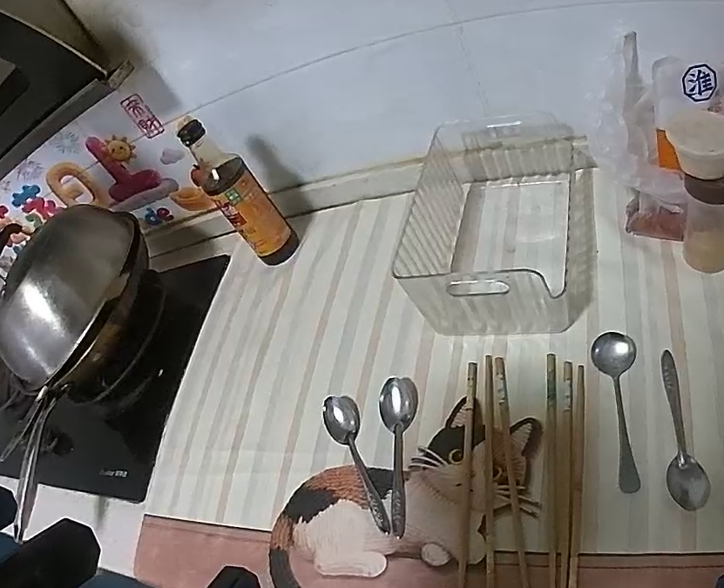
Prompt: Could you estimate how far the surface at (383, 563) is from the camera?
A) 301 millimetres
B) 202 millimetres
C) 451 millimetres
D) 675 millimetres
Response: C

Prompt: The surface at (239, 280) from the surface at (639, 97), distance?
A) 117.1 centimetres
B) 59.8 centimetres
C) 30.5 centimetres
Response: B

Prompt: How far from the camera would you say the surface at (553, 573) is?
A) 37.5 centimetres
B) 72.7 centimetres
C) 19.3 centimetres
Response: A

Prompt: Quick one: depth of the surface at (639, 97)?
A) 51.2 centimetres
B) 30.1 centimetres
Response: A

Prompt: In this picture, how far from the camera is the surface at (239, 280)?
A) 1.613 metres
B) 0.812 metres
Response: B

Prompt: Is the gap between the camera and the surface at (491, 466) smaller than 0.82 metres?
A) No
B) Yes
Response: B

